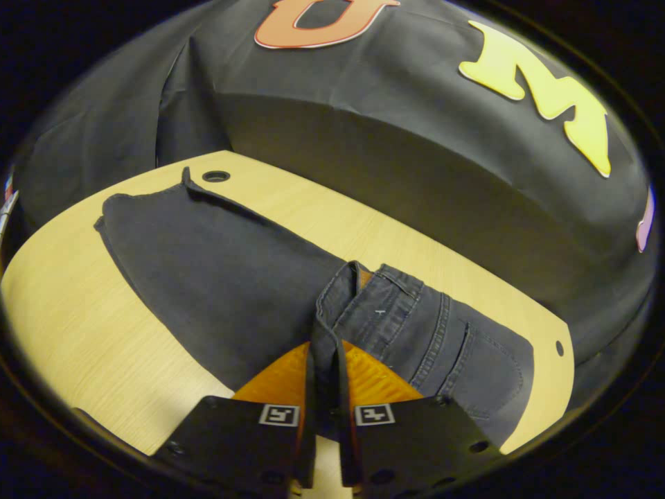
Q: At what distance from the camera does the spot at pixel (297, 263) appear, in m?
A: 0.223 metres
Q: The spot at pixel (192, 125) and the spot at pixel (224, 322): which one is nearer to the camera?
A: the spot at pixel (224, 322)
Q: Estimate depth: the spot at pixel (260, 396). I need it in m.
A: 0.074 metres
Q: What's the length of the vector from the spot at pixel (305, 141) to the spot at pixel (224, 322), in m?
A: 0.391 metres
Q: I want to know how far the spot at pixel (306, 257) is from the camera. I need it in m.
A: 0.232 metres
